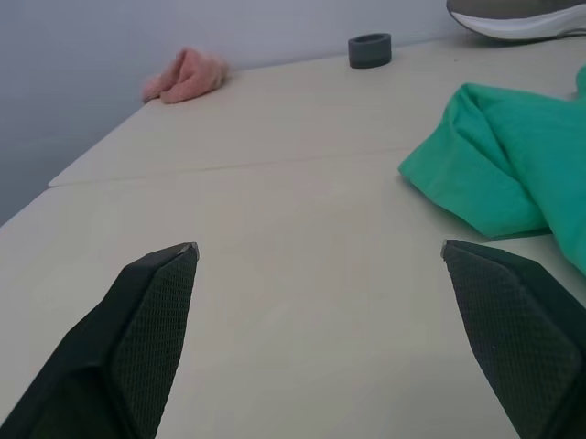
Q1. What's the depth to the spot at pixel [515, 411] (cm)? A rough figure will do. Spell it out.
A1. seven centimetres

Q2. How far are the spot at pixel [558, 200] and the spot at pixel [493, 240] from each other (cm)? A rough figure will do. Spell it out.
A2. four centimetres

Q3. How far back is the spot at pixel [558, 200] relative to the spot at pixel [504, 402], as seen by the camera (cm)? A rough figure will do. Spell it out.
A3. ten centimetres

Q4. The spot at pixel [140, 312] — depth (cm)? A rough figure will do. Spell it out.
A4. seven centimetres

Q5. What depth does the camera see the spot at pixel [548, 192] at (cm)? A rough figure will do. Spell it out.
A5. eighteen centimetres

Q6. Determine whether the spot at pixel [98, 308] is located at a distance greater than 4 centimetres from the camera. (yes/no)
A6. yes

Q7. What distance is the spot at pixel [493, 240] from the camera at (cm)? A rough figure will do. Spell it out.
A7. twenty centimetres

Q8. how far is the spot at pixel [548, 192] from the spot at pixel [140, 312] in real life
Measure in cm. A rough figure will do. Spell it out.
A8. twenty centimetres

